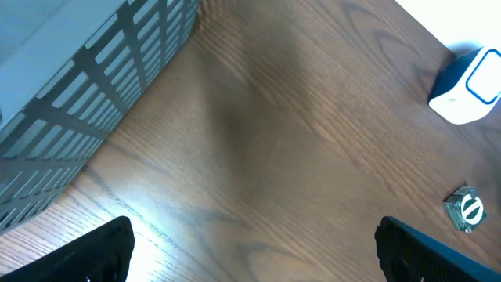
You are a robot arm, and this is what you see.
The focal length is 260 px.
To line the gripper up with the grey slatted basket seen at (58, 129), it needs to move 0.142m to the left.
Looking through the camera, the grey slatted basket is about 0.185m away.
